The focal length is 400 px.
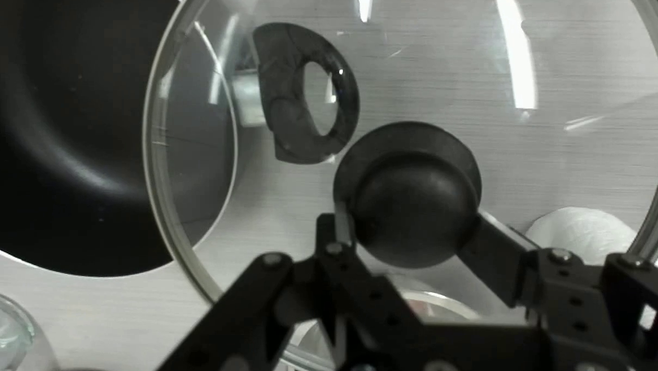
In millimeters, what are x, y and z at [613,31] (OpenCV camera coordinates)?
(214, -116, 299)

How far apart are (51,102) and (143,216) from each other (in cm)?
13.1

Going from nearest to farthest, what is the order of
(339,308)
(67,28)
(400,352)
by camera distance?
(400,352) → (339,308) → (67,28)

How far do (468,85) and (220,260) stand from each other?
0.302m

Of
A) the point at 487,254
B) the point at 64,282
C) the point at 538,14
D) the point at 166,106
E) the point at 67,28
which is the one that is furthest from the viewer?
the point at 64,282

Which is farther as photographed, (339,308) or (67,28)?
(67,28)

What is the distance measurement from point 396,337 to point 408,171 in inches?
2.87

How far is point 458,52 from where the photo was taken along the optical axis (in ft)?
1.031

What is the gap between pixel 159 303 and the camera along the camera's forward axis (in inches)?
18.98

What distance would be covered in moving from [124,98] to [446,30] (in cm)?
28.3

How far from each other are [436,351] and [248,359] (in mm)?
41

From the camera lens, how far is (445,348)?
82 millimetres

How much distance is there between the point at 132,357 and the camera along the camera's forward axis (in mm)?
532

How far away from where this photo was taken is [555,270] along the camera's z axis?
0.118m

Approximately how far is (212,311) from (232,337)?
11 mm

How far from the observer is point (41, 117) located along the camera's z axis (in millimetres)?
372

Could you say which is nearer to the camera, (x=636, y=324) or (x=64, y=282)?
(x=636, y=324)

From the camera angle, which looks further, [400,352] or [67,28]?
[67,28]

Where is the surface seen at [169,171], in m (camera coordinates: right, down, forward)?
(-0.082, -0.007, 0.207)

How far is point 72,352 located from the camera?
53.7 centimetres

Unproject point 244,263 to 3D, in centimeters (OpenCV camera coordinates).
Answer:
(-9.0, 8.3, 43.1)

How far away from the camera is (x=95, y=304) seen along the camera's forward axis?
1.614 feet

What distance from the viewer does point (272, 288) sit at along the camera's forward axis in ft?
0.346
